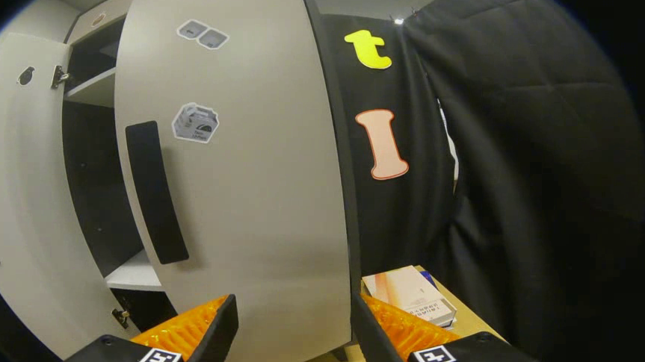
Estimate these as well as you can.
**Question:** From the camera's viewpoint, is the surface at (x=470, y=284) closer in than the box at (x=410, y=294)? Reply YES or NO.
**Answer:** NO.

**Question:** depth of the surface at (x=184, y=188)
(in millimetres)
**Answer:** About 210 millimeters.

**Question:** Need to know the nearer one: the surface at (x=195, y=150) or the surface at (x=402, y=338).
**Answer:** The surface at (x=402, y=338).

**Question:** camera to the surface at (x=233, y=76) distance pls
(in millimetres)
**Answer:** About 233 millimeters.

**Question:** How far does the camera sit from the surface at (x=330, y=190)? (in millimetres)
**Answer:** About 304 millimeters.

